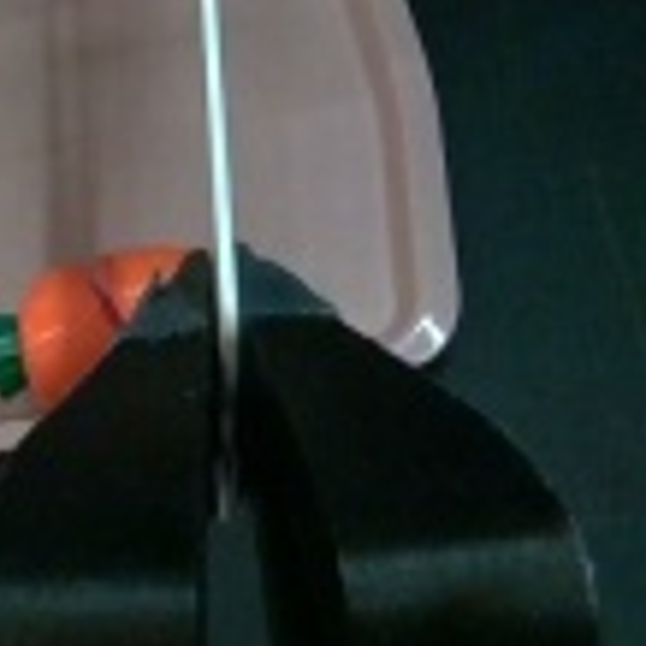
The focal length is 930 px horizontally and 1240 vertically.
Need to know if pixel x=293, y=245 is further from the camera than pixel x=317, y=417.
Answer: yes
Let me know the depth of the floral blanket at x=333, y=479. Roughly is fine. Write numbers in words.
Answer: floral blanket not found
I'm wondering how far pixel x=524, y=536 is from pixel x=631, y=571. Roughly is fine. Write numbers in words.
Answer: twenty-two centimetres
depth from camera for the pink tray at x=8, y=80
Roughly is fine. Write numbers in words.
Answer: thirty-six centimetres
